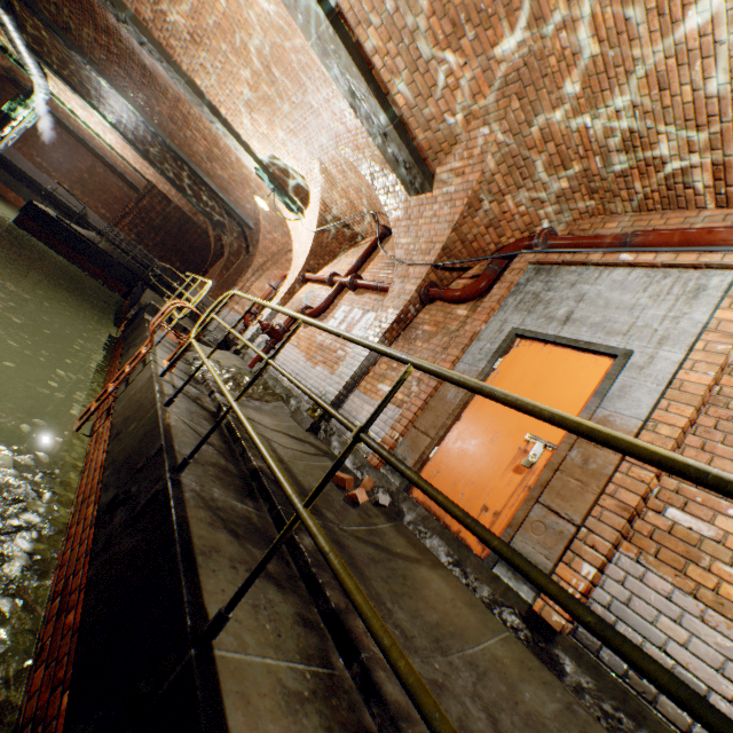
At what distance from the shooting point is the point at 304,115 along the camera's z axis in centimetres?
668

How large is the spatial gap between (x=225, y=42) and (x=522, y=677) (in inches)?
364

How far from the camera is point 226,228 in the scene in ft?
57.2

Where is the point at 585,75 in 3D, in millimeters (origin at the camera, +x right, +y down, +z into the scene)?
(2036, -2706, 3402)

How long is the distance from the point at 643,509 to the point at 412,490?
193 cm

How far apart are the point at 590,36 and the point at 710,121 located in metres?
1.25

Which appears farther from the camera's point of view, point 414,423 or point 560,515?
point 414,423

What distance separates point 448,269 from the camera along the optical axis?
5.58 m

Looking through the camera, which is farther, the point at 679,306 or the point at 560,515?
the point at 679,306

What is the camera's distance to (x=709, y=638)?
2072 millimetres

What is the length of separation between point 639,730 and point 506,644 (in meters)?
0.71

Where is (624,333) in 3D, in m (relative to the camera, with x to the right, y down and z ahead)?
(2.36, -0.30, 3.35)

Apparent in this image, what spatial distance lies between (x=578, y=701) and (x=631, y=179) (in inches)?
182

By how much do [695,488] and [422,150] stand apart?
482 centimetres

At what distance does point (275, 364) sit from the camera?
239cm

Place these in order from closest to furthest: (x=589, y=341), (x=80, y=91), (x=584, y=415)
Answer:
(x=584, y=415) < (x=589, y=341) < (x=80, y=91)

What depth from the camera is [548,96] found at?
12.2 feet

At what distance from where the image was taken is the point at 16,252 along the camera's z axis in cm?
1602

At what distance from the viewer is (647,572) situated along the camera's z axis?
239 centimetres

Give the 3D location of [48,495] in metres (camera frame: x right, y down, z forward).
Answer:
(-2.82, 1.14, 3.25)

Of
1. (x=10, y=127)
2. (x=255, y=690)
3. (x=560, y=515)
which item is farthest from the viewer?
(x=10, y=127)

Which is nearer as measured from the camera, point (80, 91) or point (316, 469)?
point (316, 469)

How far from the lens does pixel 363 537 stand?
10.2 ft
